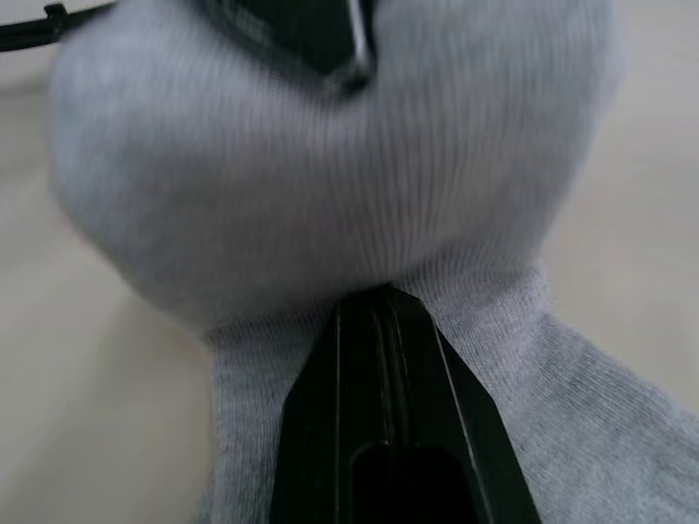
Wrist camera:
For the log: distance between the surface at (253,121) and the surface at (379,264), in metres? About 0.032 metres.
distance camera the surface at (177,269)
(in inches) About 2.8 inches.
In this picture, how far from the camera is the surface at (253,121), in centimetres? About 5.7 centimetres.
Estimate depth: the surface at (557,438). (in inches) About 3.3 inches.
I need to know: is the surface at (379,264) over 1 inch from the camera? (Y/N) Y.
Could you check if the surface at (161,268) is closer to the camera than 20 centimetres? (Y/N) Y.
